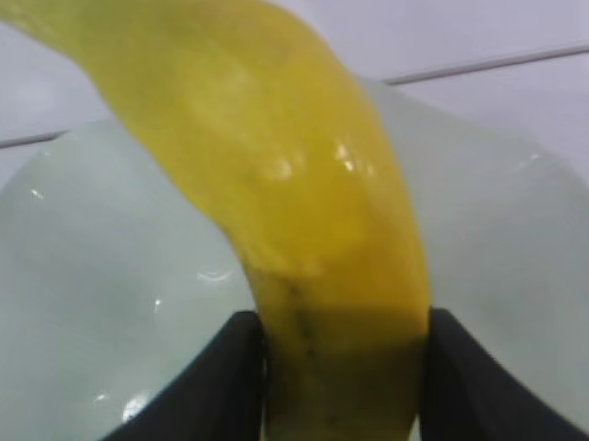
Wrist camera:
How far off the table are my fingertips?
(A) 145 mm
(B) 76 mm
(B) 76 mm
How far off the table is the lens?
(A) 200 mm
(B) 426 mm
(A) 200 mm
